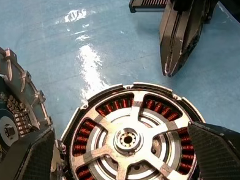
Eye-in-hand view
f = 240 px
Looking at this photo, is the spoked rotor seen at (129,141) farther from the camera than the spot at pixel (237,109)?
No.
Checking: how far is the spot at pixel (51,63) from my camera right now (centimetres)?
Around 24.0 centimetres.
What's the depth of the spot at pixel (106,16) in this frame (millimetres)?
Around 273 millimetres.
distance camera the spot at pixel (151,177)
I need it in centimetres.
Around 14.5 centimetres.
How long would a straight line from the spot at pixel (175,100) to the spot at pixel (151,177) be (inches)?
Around 2.2 inches.
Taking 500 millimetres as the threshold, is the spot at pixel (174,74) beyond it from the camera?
No.
